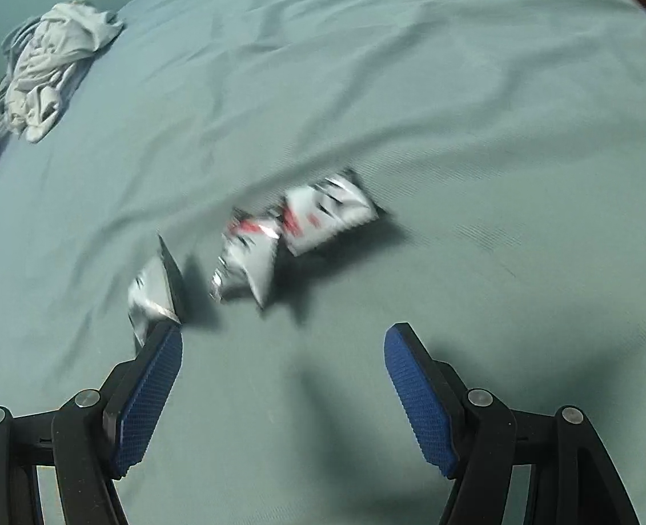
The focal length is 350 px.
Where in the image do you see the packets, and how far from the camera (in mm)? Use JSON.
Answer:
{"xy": [260, 248], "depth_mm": 160}

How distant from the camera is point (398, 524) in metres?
0.130

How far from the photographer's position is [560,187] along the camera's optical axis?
0.160 m

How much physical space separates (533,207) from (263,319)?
0.517 ft

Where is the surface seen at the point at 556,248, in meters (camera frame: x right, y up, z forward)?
(0.120, 0.005, 0.152)

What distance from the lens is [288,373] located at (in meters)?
0.172

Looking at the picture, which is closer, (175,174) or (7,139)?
(175,174)

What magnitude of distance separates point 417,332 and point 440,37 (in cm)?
21.7

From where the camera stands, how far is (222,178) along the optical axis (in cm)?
22.9

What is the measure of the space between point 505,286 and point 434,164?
7.9 cm

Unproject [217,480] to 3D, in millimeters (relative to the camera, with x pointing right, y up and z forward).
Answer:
(-53, -120, 158)

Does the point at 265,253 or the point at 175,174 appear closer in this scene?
the point at 265,253

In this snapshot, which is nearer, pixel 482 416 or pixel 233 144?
pixel 482 416

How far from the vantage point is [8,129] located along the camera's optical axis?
500 millimetres

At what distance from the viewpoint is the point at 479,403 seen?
0.252 feet

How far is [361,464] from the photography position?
0.478 feet

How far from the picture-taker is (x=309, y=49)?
25.6 centimetres

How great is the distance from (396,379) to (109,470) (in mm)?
88
